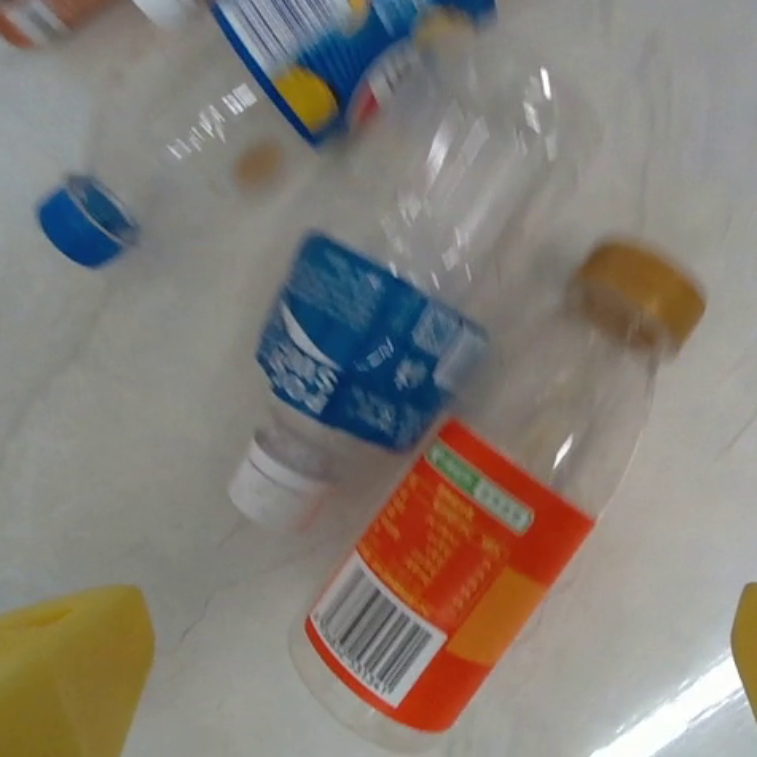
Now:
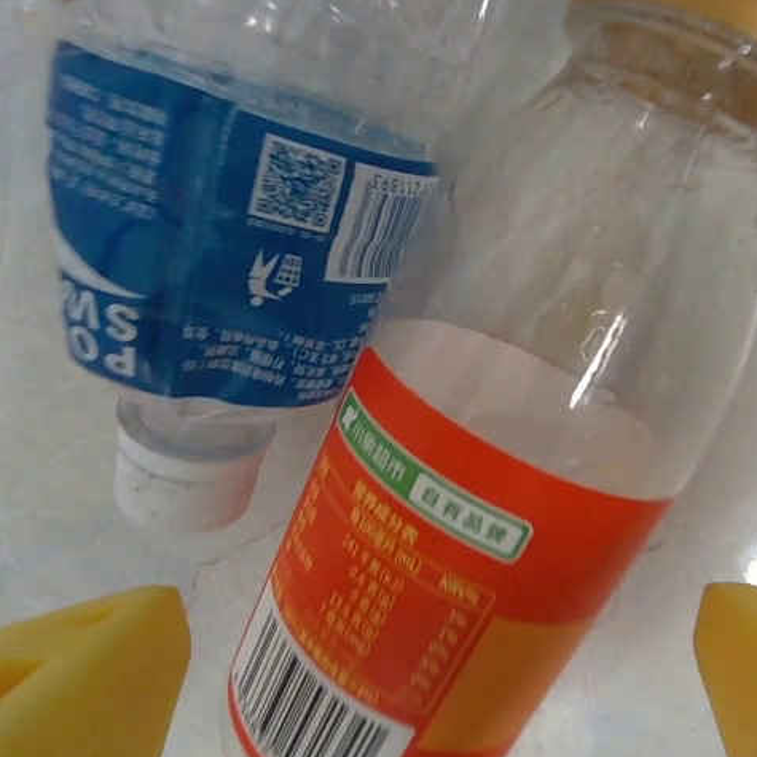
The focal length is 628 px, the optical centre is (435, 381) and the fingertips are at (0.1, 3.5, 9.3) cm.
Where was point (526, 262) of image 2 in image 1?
[539, 392]
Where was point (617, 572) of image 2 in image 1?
[564, 559]
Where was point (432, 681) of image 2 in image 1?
[464, 603]
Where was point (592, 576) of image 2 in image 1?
[555, 552]
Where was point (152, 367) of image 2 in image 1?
[330, 410]
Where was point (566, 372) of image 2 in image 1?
[555, 446]
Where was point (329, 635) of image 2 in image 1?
[406, 574]
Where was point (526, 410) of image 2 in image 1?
[535, 459]
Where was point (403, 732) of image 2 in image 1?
[440, 637]
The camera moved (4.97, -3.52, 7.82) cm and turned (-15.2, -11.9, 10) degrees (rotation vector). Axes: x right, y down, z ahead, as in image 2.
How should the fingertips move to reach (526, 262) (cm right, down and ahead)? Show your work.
In image 1: (539, 392)
Lens distortion: small
Without the rotation = (539, 392) rotated by (15.2, 11.9, -10) degrees = (671, 185)
Parallax in x = 671 - 526 = 145 px
Pixels from centre = 671 - 435 = 236 px
Depth = (focal length * move right - pixels from centre * move ahead) / parallax = (628 * 4.97 - 236 * 7.82) / 145 = (3121.16 - 1845.52) / 145 = 1275.64 / 145 = 8.8 cm
Right of the camera = (x - centre x) * depth / focal length = (526 - 435) * 8.8 / 628 = 1.3 cm
Down from the camera = (y - centre y) * depth / focal length = (262 - 381) * 8.8 / 628 = -1.7 cm
From the fingertips = (right, down, depth) - fingertips = (1.3, -1.7, 8.8) - (0.1, 3.5, 9.3) = (1.2, -5.2, -0.5) cm
Would the fingertips close on that exact spot? no
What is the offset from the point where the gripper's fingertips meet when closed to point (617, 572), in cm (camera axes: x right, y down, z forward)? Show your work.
In image 1: (564, 559)
Lens distortion: small
Without the rotation = (564, 559) rotated by (15.2, 11.9, -10) degrees = (717, 357)
Parallax in y = 357 - 572 = -215 px
Pixels from centre = 357 - 381 = -24 px
Depth = (focal length * move down - pixels from centre * move ahead) / parallax = (628 * (-3.52) - (-24) * 7.82) / (-215) = (-2210.56 - (-187.68)) / (-215) = -2022.88 / (-215) = 9.4 cm
Right of the camera = (x - centre x) * depth / focal length = (617 - 435) * 9.4 / 628 = 2.7 cm
Down from the camera = (y - centre y) * depth / focal length = (572 - 381) * 9.4 / 628 = 2.9 cm
From the fingertips = (right, down, depth) - fingertips = (2.7, 2.9, 9.4) - (0.1, 3.5, 9.3) = (2.6, -0.6, 0.1) cm
Would the fingertips close on that exact spot? maybe
